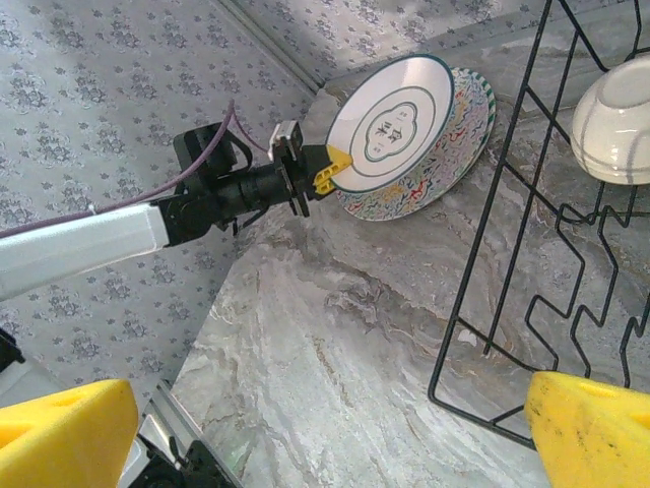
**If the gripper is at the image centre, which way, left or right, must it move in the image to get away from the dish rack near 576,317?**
left

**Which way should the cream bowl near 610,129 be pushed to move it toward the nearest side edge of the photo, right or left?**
right

